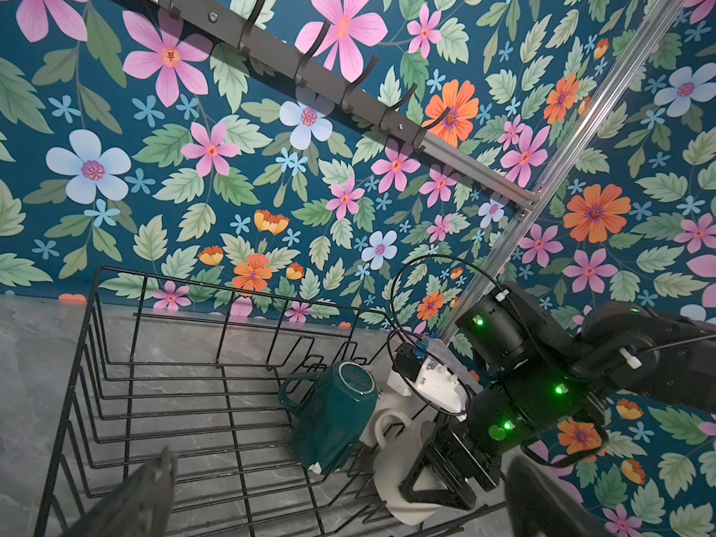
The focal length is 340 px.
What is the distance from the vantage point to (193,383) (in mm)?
447

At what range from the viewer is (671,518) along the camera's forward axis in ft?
1.942

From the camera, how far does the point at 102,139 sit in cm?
41.5

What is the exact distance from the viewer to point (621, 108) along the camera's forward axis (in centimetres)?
75.9

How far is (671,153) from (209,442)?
0.915m

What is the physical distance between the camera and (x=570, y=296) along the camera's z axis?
77.1 centimetres

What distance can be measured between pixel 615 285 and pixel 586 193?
0.657 ft

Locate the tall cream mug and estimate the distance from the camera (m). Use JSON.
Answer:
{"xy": [385, 470], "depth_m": 0.396}

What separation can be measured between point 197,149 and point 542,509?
0.523m

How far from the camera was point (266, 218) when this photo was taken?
572mm

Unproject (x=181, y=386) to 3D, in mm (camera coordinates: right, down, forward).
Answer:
(-236, 148, 434)

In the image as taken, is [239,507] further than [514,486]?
Yes

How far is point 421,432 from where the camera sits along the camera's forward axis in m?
0.395

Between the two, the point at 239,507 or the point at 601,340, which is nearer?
the point at 601,340

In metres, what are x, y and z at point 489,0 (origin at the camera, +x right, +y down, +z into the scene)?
(0.200, -0.385, 0.551)

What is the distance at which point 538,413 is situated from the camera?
0.311 meters

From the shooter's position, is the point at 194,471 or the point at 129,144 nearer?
the point at 194,471

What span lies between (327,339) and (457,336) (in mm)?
449
